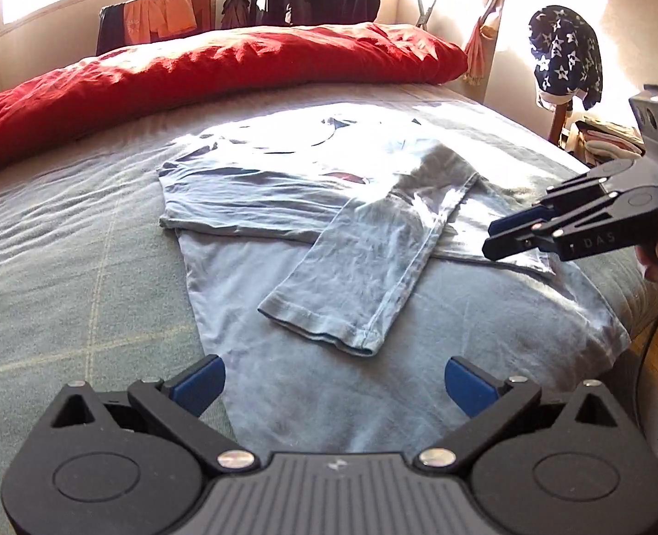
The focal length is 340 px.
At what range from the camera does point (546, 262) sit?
31.0 cm

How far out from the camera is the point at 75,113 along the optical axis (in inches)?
20.80

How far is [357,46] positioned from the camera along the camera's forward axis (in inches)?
31.17

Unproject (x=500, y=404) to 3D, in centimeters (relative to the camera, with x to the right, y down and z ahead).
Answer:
(4.4, 3.5, 7.6)

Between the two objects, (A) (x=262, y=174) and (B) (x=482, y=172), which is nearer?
(A) (x=262, y=174)

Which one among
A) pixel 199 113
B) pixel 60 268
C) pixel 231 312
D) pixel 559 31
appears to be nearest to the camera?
pixel 231 312

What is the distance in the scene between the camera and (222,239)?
0.309 metres

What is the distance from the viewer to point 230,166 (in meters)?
0.426

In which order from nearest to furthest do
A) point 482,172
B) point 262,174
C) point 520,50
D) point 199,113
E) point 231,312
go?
point 231,312 < point 262,174 < point 482,172 < point 199,113 < point 520,50

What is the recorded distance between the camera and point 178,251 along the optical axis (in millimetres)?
301

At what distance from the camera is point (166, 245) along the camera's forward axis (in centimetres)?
30.7

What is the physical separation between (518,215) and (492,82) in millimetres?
2042

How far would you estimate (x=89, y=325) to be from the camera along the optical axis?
229 millimetres

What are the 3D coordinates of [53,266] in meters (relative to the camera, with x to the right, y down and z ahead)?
(-0.291, -0.004, 0.276)

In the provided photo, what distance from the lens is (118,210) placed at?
0.356 meters

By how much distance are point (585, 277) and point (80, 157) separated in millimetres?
805

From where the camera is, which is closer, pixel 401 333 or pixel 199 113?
pixel 401 333

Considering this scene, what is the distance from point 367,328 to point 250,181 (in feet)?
0.770

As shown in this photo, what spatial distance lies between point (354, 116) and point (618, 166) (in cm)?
48.7

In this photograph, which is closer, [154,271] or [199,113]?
[154,271]

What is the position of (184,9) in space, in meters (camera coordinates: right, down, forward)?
(-0.746, -1.327, 1.276)

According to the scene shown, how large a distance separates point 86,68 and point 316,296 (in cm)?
88.1

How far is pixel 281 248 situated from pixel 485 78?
214.1 cm
